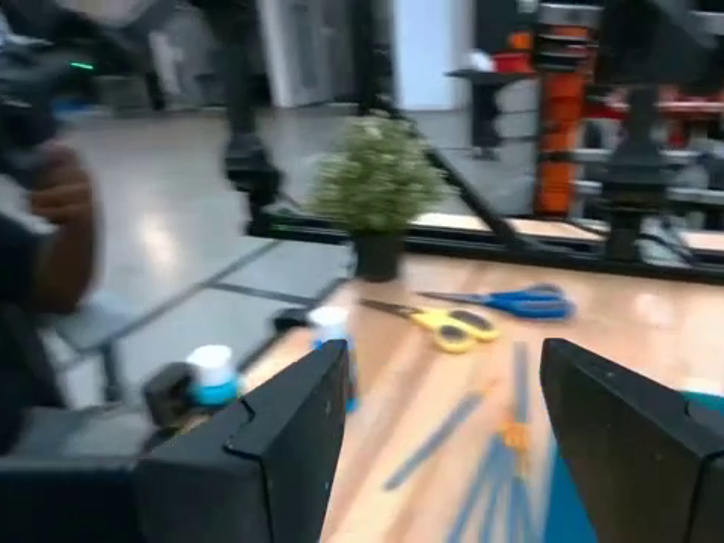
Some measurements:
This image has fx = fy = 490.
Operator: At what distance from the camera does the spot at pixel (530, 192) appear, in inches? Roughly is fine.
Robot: Approximately 102 in.
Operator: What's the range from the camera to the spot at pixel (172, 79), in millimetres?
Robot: Roughly 5475 mm.
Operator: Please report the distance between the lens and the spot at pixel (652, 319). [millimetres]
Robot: 538 mm, roughly.
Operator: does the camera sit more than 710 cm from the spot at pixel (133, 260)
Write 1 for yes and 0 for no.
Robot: 0
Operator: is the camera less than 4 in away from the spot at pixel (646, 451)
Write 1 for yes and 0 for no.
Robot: 1
